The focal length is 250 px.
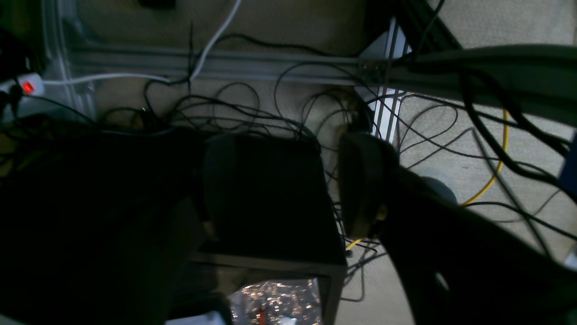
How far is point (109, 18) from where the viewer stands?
61.6cm

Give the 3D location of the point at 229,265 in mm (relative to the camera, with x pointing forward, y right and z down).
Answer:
(252, -66, 103)

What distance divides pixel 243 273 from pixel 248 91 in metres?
0.512

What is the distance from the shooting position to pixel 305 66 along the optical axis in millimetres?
601

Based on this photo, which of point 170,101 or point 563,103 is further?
point 170,101

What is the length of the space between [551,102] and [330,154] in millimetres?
522

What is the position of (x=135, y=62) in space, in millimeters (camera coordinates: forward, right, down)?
(603, -390, -253)

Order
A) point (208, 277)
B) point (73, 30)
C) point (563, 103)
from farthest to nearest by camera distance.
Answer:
point (73, 30) > point (208, 277) > point (563, 103)

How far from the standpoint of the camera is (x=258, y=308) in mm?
269

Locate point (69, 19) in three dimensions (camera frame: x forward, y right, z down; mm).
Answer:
(559, -522, -339)

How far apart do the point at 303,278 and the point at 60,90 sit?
71.0 centimetres

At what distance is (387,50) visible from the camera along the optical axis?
0.587 meters

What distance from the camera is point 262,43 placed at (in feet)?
2.040

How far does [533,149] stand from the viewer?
75.2 centimetres

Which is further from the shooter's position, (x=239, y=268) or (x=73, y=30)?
(x=73, y=30)

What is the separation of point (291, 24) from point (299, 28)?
0.022 meters

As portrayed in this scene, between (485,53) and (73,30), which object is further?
(73,30)

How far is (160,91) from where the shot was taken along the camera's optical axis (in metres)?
0.665

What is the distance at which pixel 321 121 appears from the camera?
677 mm

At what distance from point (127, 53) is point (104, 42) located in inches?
4.19

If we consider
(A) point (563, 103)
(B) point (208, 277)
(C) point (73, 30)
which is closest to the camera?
(A) point (563, 103)

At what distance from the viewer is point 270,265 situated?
0.250m

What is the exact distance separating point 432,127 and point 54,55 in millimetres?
966
